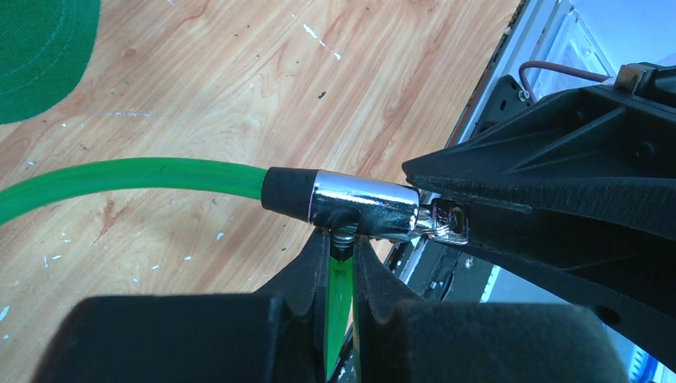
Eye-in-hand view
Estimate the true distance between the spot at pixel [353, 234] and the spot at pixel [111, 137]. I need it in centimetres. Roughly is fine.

19 cm

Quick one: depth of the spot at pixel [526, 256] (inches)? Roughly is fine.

5 in

